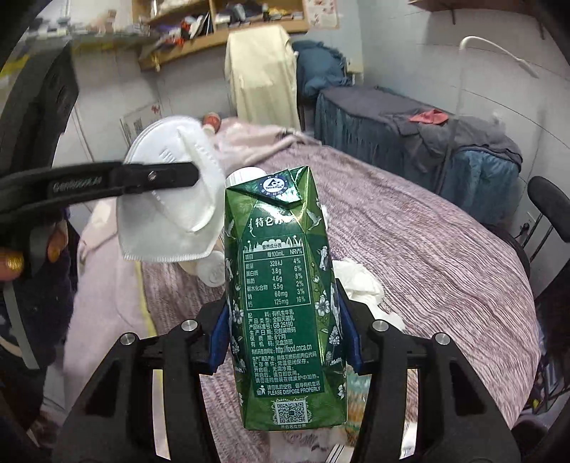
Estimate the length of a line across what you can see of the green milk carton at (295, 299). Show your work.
True size ≈ 4.3 cm
Edges: (228, 309), (336, 294)
Apparent size = √((336 - 228)² + (309 - 294)²) = 109 px
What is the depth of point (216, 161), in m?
0.17
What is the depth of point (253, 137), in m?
0.62
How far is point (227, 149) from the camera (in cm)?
57.4
